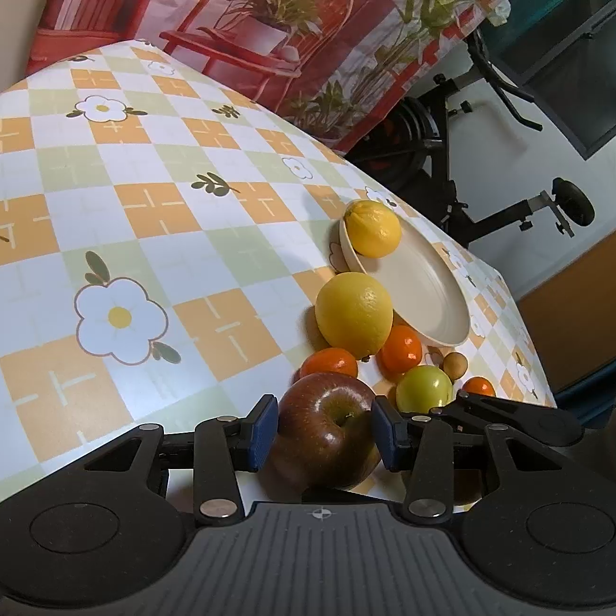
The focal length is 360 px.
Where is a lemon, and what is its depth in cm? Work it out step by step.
Location: (354, 309)
Opposite edges: (318, 294), (390, 331)
Size in the image = √((390 - 318)² + (331 - 294)²) = 81 px
Physical size ≈ 5.7 cm
Distance = focal length × physical size / size in the image = 360 × 5.7 / 81 = 25.3 cm
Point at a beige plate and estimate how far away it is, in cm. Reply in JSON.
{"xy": [425, 294], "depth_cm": 41.1}
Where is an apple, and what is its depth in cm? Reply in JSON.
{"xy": [323, 446], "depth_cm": 14.4}
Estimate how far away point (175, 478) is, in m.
0.15
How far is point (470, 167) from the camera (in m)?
1.44
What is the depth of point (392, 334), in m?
0.29
